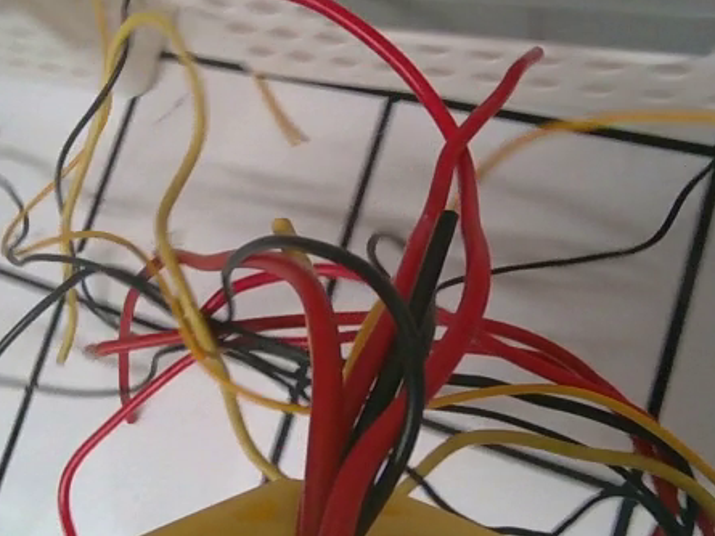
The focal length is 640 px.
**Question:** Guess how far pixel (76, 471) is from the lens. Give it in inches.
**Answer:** 8.5 in.

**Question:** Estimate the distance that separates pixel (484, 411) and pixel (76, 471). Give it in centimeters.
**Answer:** 14.2 cm.

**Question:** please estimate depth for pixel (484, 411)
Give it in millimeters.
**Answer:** 189 mm.

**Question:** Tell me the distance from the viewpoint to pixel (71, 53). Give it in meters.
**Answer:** 0.202 m.

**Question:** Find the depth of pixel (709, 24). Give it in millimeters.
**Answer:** 118 mm.

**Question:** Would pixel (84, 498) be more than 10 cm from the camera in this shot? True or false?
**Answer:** True.

